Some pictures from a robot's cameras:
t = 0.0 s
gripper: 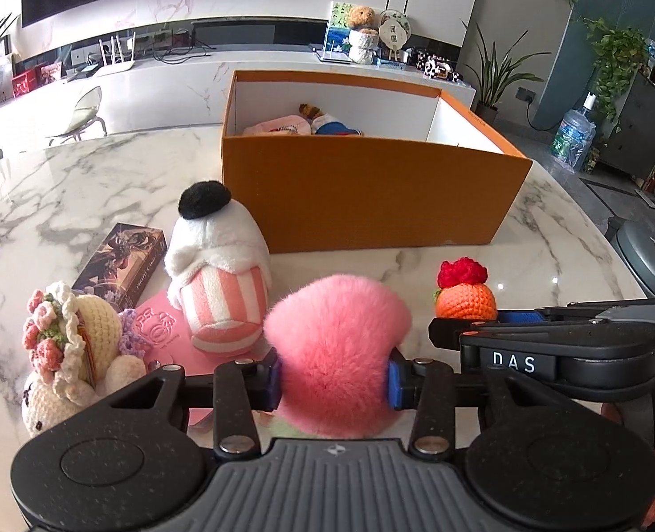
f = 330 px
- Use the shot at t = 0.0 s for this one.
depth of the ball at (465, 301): 18.8 cm
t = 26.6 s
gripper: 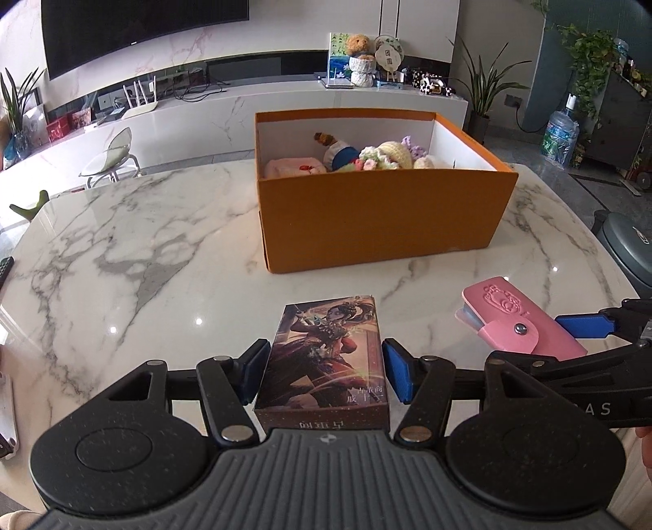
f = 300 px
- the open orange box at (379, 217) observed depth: 30.0 cm
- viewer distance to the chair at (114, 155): 103.9 cm
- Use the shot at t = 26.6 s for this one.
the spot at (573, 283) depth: 33.6 cm
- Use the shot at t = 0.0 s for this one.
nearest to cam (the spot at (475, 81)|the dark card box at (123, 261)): The dark card box at (123, 261)
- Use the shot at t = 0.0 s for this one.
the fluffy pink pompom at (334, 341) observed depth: 12.1 cm
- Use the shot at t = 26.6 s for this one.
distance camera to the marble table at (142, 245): 36.0 cm
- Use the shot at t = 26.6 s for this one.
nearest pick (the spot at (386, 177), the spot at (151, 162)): The spot at (386, 177)
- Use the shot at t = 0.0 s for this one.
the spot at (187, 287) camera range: 18.9 cm
